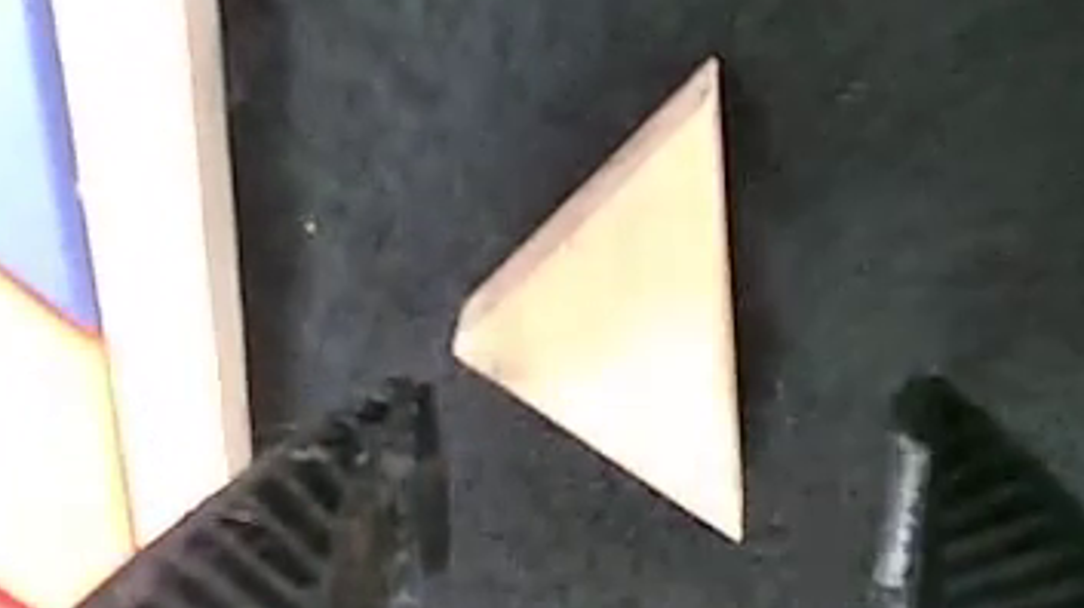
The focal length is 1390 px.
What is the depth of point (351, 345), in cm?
13.8
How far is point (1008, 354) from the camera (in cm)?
13.3
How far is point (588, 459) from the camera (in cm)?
14.5
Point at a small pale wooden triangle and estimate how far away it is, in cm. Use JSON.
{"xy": [631, 314], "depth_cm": 12.4}
